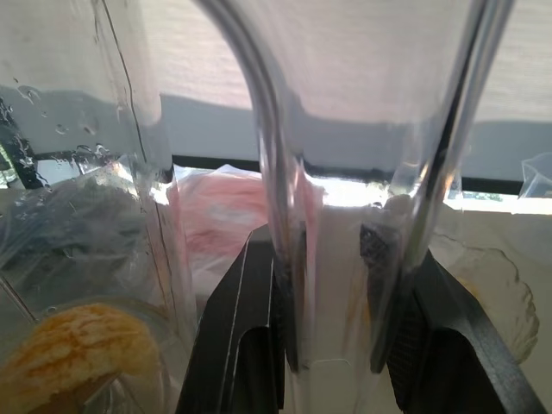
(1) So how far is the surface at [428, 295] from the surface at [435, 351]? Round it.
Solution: 1cm
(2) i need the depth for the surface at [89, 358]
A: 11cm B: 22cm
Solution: A
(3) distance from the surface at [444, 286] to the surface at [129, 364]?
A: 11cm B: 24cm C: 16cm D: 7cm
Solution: A
